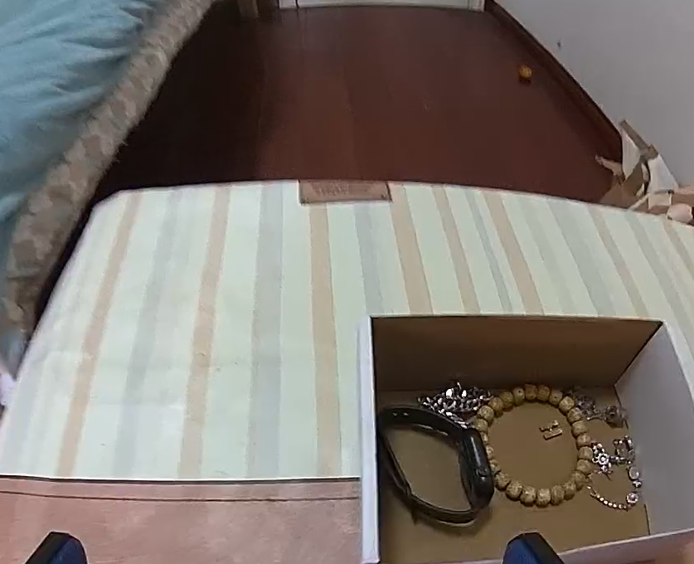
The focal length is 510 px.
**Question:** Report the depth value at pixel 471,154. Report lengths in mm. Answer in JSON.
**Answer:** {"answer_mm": 1272}

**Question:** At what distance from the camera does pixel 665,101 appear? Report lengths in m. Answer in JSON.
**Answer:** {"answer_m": 1.020}

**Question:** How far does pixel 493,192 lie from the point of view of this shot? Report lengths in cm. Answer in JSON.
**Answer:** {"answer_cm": 43.1}

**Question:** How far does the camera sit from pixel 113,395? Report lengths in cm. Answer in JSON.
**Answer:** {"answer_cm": 29.6}

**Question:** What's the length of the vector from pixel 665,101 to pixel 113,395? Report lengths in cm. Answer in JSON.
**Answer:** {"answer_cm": 129.8}

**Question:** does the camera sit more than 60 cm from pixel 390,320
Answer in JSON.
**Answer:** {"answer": false}

